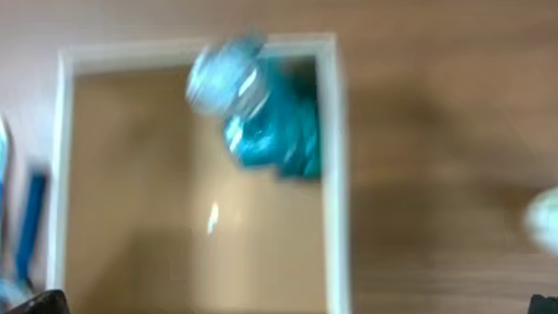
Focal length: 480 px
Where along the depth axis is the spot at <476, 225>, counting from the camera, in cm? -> 35.3 cm
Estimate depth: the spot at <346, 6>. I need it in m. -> 0.396 m
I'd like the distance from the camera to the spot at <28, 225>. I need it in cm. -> 43.6 cm
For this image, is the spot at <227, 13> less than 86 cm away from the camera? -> Yes
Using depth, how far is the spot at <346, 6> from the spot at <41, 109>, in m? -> 0.293 m
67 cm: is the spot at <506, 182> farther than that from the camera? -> No
